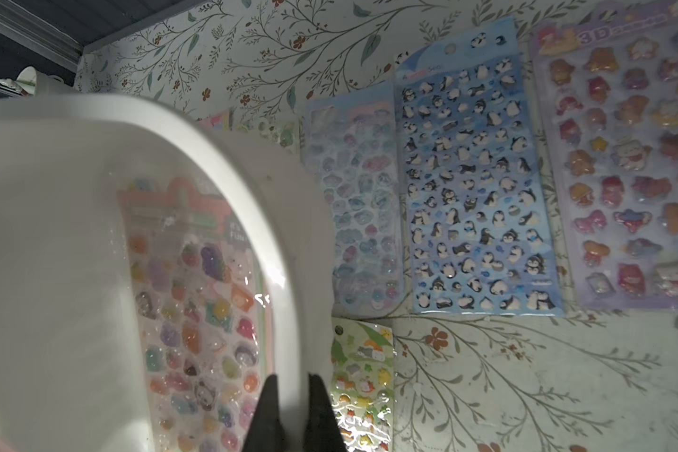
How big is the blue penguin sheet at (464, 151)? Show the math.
Physical size ≈ 21.7 cm
Edges: (447, 38), (489, 312)
Size in pixels = sqrt((489 - 447)^2 + (312 - 38)^2) = 277 px
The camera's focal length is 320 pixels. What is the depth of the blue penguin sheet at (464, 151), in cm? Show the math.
Depth = focal length * physical size / size in pixels = 320 * 21.7 / 277 = 25.1 cm
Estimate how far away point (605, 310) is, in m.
0.20
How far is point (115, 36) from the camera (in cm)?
61.1
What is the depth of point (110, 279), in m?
0.17
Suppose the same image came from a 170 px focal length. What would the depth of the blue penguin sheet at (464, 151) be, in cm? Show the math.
Depth = focal length * physical size / size in pixels = 170 * 21.7 / 277 = 13.3 cm
